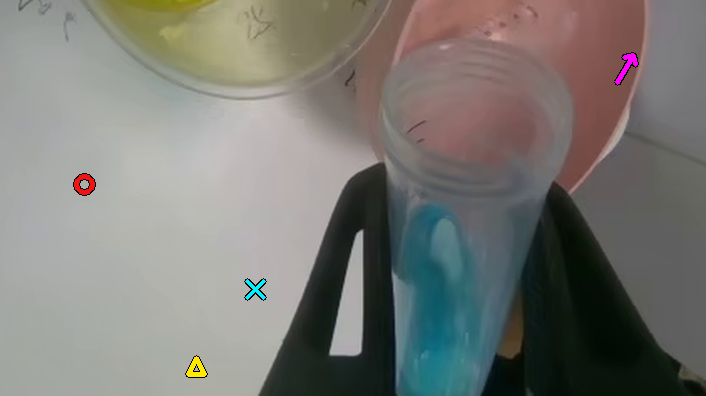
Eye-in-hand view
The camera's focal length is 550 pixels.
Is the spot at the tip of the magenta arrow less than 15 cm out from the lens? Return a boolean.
false
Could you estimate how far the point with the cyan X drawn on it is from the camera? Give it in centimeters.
about 30.3 cm
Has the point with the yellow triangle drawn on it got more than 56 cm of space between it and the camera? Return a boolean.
false
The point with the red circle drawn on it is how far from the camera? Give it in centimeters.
about 23.7 cm
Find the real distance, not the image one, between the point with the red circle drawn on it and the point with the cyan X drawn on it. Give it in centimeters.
about 10.4 cm
